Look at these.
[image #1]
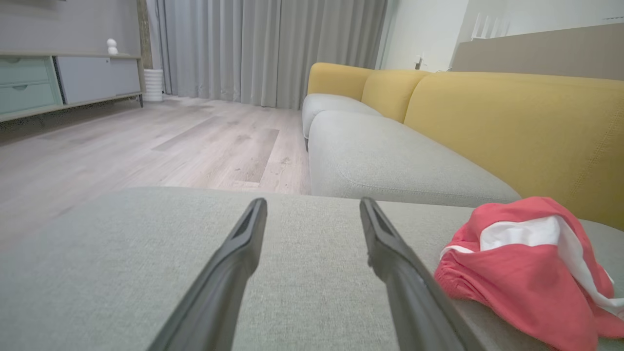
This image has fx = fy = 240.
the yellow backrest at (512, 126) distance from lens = 0.772 meters
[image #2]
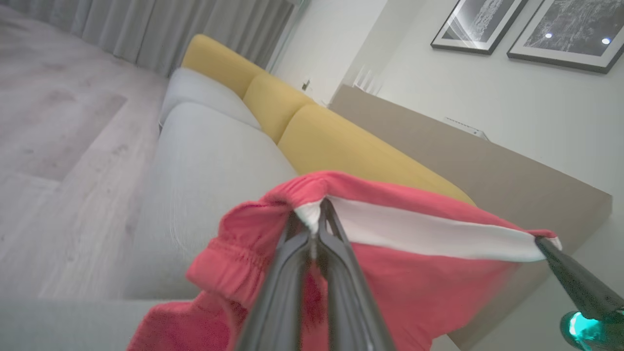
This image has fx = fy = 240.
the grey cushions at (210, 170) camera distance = 0.677 meters
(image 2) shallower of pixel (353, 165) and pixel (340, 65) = Pixel (353, 165)
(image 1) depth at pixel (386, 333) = 0.194 meters
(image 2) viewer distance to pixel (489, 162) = 0.855 meters
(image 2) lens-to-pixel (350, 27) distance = 1.868 meters
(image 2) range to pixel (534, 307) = 0.782 meters
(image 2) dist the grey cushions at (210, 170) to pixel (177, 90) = 1.047 meters
